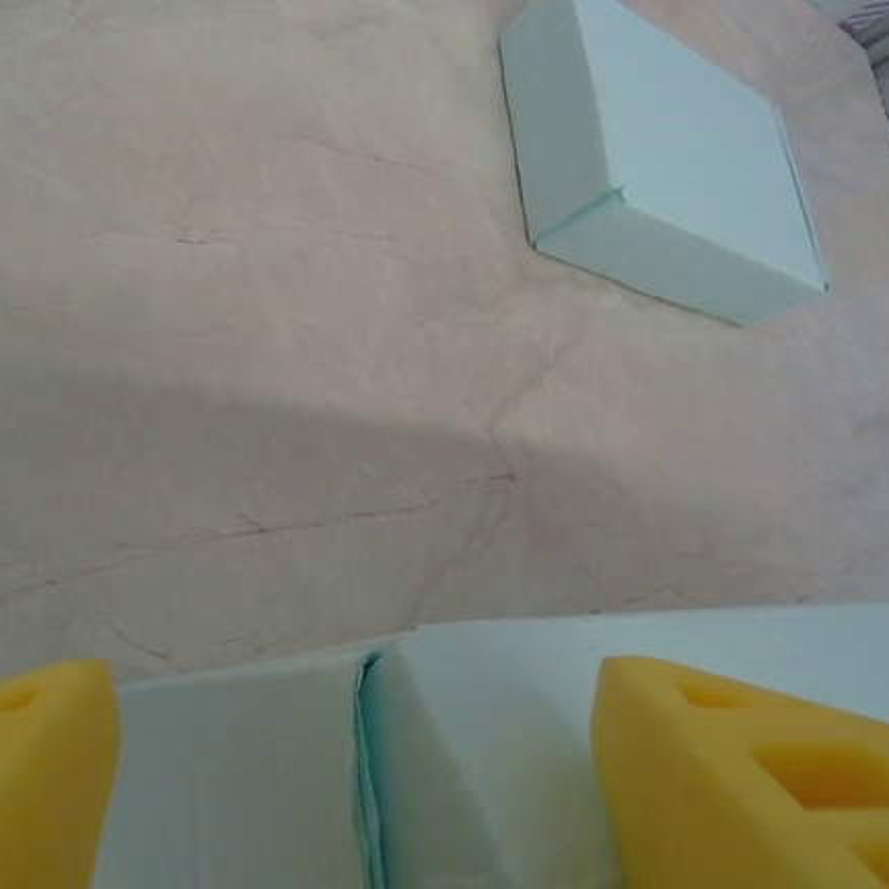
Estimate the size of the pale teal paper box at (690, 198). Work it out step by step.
Actual size ≈ 17.1 cm
Endpoints: (505, 78), (826, 287)
Apparent size = √((826 − 505)² + (287 − 78)²) = 383 px
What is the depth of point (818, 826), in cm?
5.8
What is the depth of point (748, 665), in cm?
12.8
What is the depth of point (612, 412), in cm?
30.7
